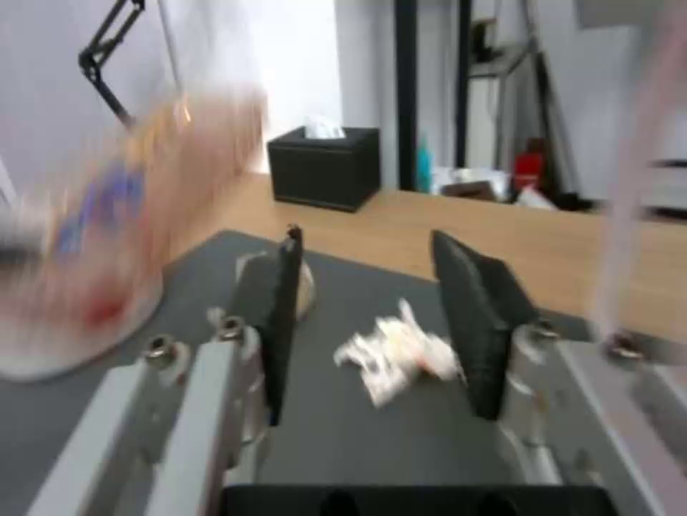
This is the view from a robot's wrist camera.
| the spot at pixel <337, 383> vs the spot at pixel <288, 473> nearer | the spot at pixel <288, 473> |
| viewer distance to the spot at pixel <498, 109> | 1647 mm |
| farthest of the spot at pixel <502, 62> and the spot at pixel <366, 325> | the spot at pixel <502, 62> |
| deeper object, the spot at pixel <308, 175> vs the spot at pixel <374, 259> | the spot at pixel <308, 175> |
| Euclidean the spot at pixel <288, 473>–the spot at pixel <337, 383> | 85 mm |
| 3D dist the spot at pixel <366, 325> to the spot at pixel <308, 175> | 342 mm |
